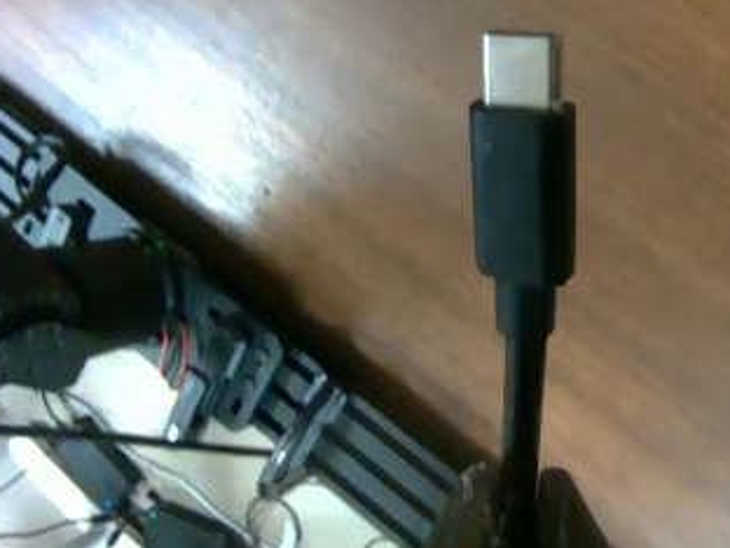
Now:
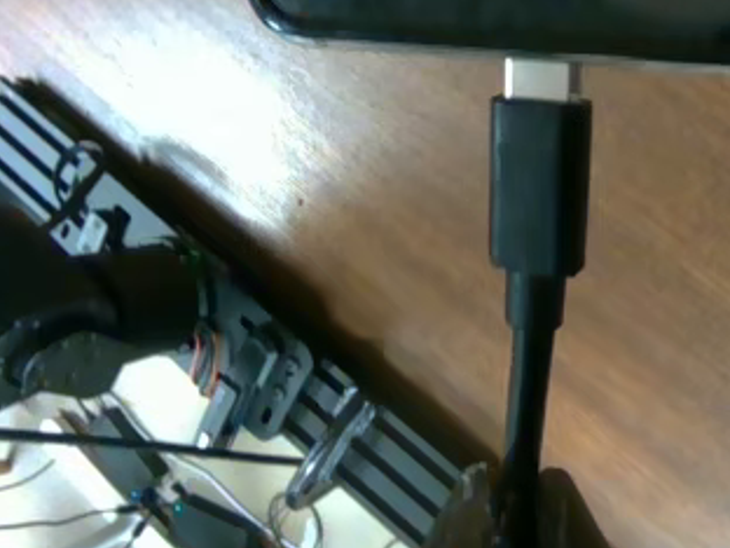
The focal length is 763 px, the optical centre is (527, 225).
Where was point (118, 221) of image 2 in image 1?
[82, 215]
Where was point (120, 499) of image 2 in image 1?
[93, 509]
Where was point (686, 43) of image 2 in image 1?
moved
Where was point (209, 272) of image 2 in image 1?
[175, 264]
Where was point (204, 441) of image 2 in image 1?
[174, 433]
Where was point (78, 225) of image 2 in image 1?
[41, 221]
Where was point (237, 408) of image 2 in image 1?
[206, 399]
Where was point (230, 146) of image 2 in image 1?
[194, 137]
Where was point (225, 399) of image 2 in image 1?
[194, 390]
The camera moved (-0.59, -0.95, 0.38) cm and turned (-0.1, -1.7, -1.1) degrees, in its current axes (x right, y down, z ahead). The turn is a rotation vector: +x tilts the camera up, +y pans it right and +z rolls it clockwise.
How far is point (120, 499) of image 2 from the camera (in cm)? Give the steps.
Same point in image 1: (93, 509)
Lens distortion: small
With the camera's turn undone = (93, 509) rotated by (0.1, 1.7, 1.1) degrees = (118, 495)
Disparity in y = 495 − 499 = -4 px, too small to triangulate
Depth by eye ≈ 177.0 cm
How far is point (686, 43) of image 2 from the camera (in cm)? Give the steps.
Same point in image 1: it moved, so can't triangulate
Depth by eye ≈ 6.8 cm
